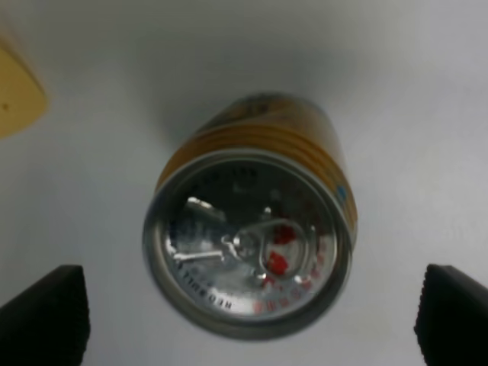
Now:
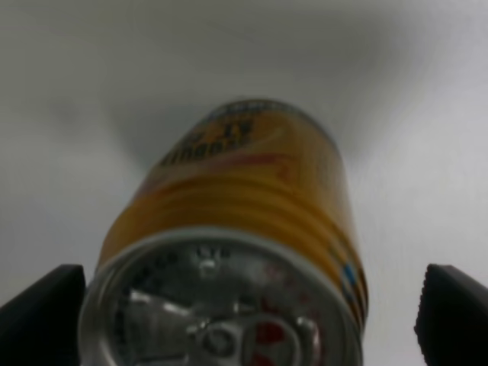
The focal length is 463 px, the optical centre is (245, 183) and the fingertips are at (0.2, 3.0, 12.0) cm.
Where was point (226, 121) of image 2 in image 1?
[247, 105]
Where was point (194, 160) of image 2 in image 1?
[224, 124]
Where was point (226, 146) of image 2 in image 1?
[248, 116]
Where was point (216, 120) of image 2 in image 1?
[239, 105]
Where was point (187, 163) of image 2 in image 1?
[219, 125]
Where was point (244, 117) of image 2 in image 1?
[260, 102]
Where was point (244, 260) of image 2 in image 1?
[267, 177]
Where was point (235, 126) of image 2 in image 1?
[254, 107]
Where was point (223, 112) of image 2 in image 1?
[244, 100]
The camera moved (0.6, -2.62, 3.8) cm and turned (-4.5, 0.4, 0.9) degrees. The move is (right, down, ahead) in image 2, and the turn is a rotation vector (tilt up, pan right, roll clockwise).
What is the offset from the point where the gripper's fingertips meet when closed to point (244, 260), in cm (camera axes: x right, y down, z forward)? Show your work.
Same point in image 1: (267, 177)
Lens distortion: small
With the camera's turn undone = (267, 177) rotated by (4.5, -0.4, -0.9) degrees = (263, 140)
Parallax in y = 140 − 260 = -120 px
Pixels from centre = 140 − 183 = -43 px
Depth = (focal length × move down − pixels from centre × move ahead) ÷ parallax = (463 × (-2.62) − (-43) × 3.8) ÷ (-120) = (-1213.06 − (-163.4)) ÷ (-120) = -1049.66 ÷ (-120) = 8.7 cm
Right of the camera = (x − centre x) × depth ÷ focal length = (244 − 245) × 8.7 ÷ 463 = 0.0 cm
Down from the camera = (y − centre y) × depth ÷ focal length = (260 − 183) × 8.7 ÷ 463 = 1.4 cm
Offset = (right, down, depth) − fingertips = (0.0, 1.4, 8.7) − (0.2, 3.0, 12.0) = (-0.2, -1.6, -3.3) cm
If I closed now, would that point be between the fingertips? no
